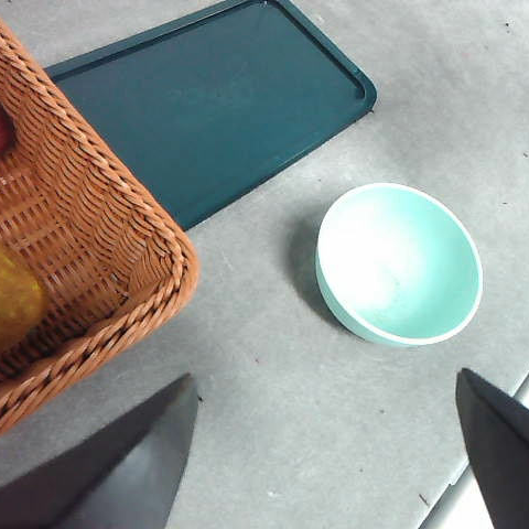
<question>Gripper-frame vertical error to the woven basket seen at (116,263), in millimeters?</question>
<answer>down 39 mm</answer>
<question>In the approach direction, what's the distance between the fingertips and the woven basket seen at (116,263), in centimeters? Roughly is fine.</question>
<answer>19 cm</answer>
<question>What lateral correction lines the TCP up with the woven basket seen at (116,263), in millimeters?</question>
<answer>left 135 mm</answer>
